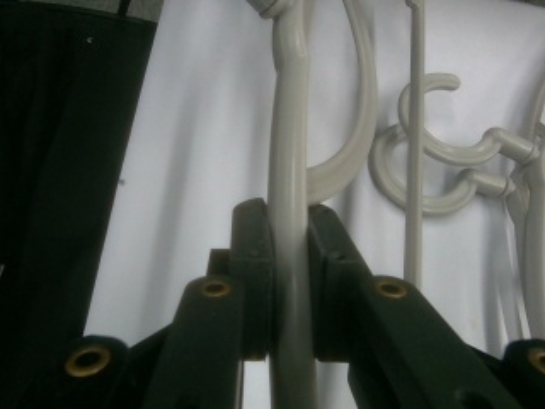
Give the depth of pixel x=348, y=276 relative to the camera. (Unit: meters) 0.078 m.
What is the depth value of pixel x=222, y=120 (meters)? 0.219 m.
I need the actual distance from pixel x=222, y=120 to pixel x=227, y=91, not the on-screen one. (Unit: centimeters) 2.2 cm.
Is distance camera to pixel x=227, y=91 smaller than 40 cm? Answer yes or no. Yes.
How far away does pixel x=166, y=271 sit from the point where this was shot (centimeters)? 17.9 cm.
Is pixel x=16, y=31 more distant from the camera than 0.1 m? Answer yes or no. Yes.
